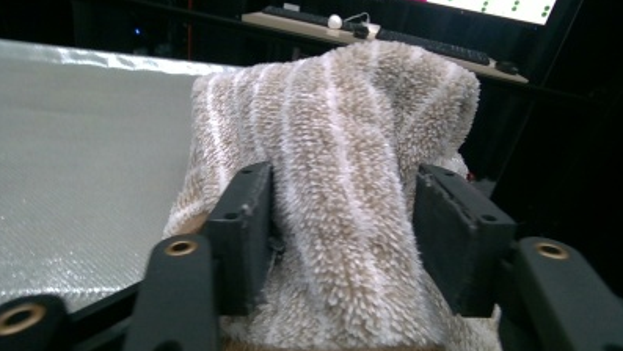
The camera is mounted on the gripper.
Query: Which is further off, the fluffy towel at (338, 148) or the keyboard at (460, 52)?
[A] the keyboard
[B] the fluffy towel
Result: A
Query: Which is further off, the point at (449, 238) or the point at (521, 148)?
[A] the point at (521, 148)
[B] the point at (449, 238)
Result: A
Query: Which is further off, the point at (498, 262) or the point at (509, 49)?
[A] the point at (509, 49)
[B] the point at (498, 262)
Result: A
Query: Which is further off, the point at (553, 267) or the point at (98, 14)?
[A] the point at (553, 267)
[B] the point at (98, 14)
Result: B
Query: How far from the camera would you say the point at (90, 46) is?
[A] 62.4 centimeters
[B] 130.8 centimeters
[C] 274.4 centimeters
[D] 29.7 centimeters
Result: B
